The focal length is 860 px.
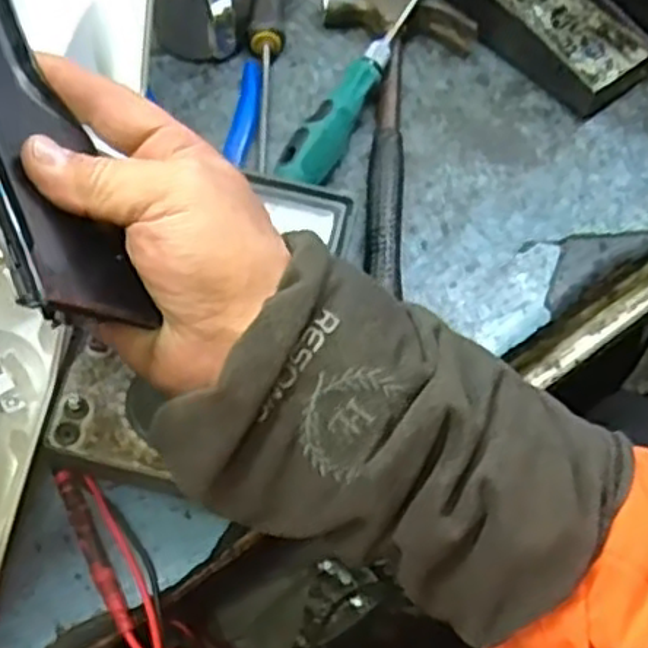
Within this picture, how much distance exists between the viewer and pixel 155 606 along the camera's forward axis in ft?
1.26

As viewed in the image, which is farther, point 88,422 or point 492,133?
point 492,133

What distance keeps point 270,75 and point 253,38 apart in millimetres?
25

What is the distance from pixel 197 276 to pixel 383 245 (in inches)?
7.61

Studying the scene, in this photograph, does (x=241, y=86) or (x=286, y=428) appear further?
(x=241, y=86)

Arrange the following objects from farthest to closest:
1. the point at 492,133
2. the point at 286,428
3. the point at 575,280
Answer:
1. the point at 492,133
2. the point at 575,280
3. the point at 286,428

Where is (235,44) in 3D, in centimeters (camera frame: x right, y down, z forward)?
(-5.5, -17.3, 54.7)

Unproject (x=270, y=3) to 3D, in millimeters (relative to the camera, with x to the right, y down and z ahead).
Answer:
(-35, -208, 578)

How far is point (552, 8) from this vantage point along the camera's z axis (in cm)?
62.1

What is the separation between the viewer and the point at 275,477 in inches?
13.00

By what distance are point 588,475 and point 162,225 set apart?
0.626 ft

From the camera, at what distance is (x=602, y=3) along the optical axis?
602 millimetres

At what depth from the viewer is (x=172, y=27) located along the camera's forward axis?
553 millimetres

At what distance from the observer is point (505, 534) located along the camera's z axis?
0.33 meters

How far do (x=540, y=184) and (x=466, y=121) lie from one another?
0.07m

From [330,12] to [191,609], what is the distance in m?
0.71

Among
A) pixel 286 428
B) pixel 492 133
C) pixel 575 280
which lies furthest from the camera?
pixel 492 133

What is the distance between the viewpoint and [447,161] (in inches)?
21.64

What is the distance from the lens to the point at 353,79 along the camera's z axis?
533mm

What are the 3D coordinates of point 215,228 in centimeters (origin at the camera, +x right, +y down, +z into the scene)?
(-4.0, -3.4, 31.4)

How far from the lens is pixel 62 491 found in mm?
407

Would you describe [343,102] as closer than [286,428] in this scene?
No

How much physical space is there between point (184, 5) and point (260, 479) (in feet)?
1.09
